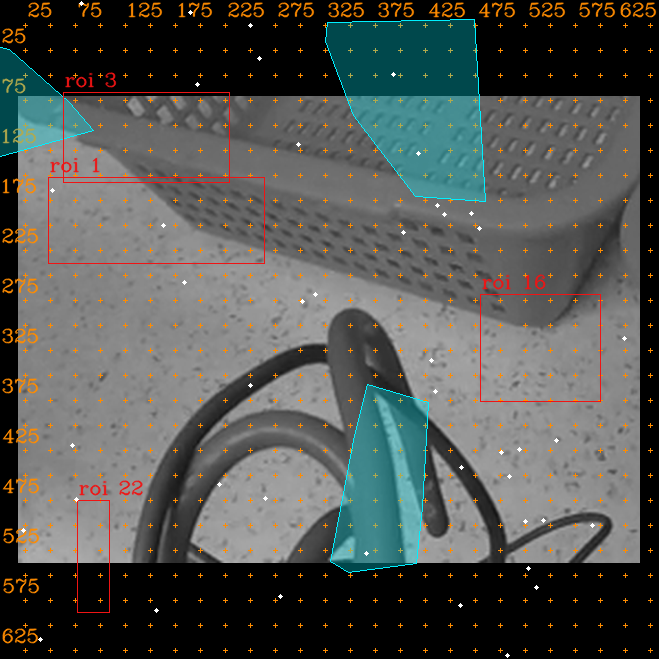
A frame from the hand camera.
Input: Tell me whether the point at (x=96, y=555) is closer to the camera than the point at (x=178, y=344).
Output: yes
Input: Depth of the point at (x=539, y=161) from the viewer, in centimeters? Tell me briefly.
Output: 39.9 cm.
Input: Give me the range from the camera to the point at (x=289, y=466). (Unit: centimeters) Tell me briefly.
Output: Roughly 34.4 cm from the viewpoint.
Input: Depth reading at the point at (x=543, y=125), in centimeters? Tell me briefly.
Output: About 41.5 cm.
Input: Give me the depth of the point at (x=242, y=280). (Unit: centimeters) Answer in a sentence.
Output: The camera is 41.2 cm from the point at (x=242, y=280).
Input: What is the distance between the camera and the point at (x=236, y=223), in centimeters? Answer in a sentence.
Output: I'd say 39.2 cm.
